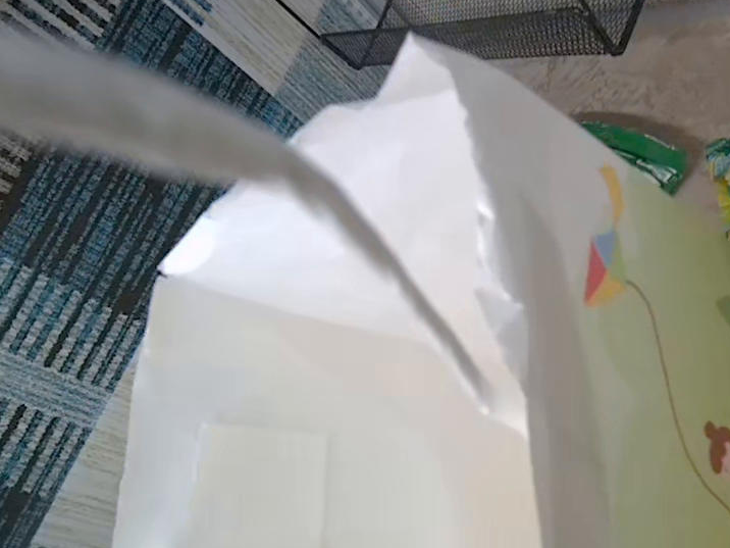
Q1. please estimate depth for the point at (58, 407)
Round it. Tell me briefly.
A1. Looking through the camera, the point at (58, 407) is about 28 in away.

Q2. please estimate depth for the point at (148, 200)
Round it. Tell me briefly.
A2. Looking through the camera, the point at (148, 200) is about 29 in away.

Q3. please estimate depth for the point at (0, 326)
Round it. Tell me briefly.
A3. Looking through the camera, the point at (0, 326) is about 27 in away.

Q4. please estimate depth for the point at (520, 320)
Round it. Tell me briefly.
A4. Looking through the camera, the point at (520, 320) is about 4 in away.

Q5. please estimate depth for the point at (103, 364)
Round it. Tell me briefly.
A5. Looking through the camera, the point at (103, 364) is about 29 in away.

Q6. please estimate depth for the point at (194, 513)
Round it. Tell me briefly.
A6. Looking through the camera, the point at (194, 513) is about 9 in away.

